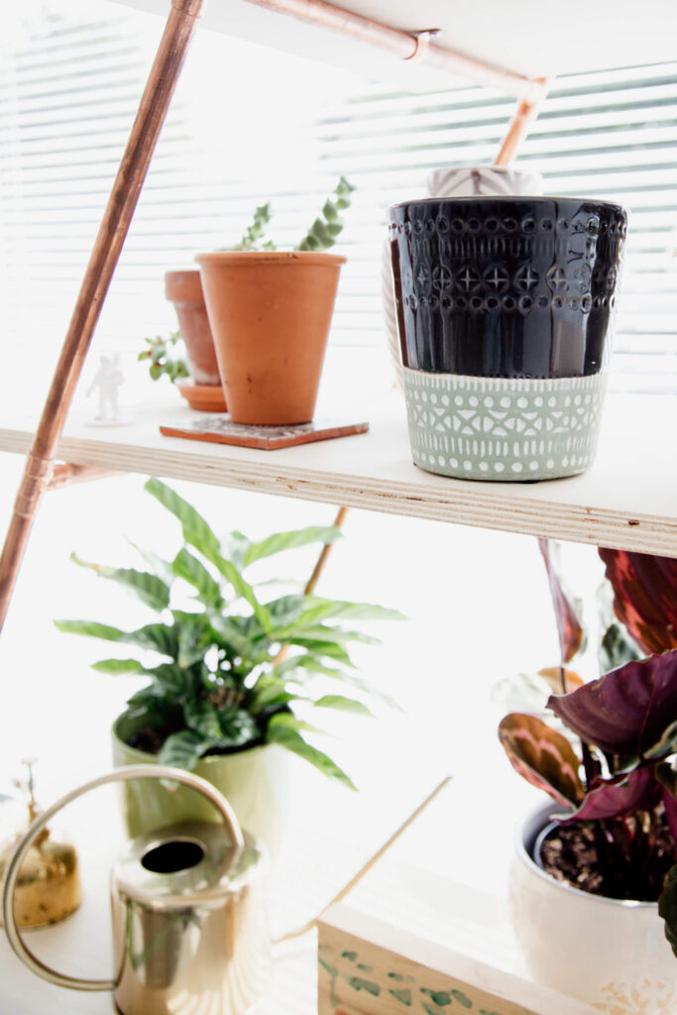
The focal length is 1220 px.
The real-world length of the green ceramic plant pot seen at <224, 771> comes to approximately 141 mm.
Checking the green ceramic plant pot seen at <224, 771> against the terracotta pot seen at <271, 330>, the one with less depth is the terracotta pot.
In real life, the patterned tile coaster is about 127 mm long.
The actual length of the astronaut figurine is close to 49 mm.
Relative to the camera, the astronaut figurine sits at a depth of 847 mm.
